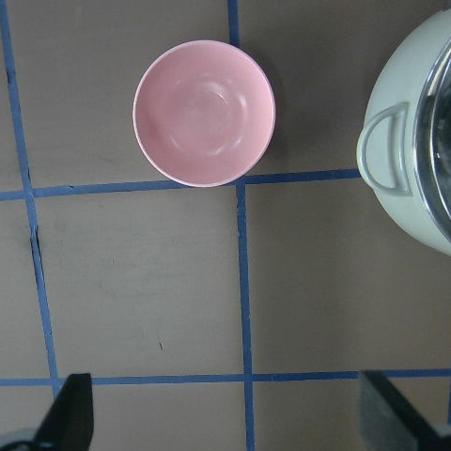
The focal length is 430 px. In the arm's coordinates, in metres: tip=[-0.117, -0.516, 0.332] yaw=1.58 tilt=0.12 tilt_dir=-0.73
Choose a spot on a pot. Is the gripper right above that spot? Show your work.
Pot: pixel (423, 143)
Where the gripper would land: (224, 220)
Error right in the image ≈ 0.151 m
Error up in the image ≈ 0.085 m
Image right, in the arm's axes = (cos(yaw), sin(yaw)) = (cos(1.58), sin(1.58)) = (-0.009, 1.000)
Image up, in the arm's axes = (-sin(yaw), cos(yaw)) = (-1.000, -0.009)
Move = error right * image right + error up * image up = 0.151 * (-0.009, 1.000) + 0.085 * (-1.000, -0.009) = (-0.086, 0.150) m
New position = tip + move = (-0.117, -0.516) + (-0.086, 0.150) = (-0.203, -0.366) m
Distance to move = sqrt((-0.086)^2 + 0.150^2) = 0.173 m
Lined up (within 0.02 m)? 0.173 >= 0.02, so no
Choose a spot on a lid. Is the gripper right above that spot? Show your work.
Lid: pixel (450, 145)
Where the gripper would land: (224, 220)
Error right in the image ≈ 0.211 m
Error up in the image ≈ 0.081 m
Image right, in the arm's axes = (cos(yaw), sin(yaw)) = (cos(1.58), sin(1.58)) = (-0.009, 1.000)
Image up, in the arm's axes = (-sin(yaw), cos(yaw)) = (-1.000, -0.009)
Move = error right * image right + error up * image up = 0.211 * (-0.009, 1.000) + 0.081 * (-1.000, -0.009) = (-0.083, 0.210) m
New position = tip + move = (-0.117, -0.516) + (-0.083, 0.210) = (-0.200, -0.306) m
Distance to move = sqrt((-0.083)^2 + 0.210^2) = 0.226 m
Lined up (within 0.02 m)? 0.226 >= 0.02, so no
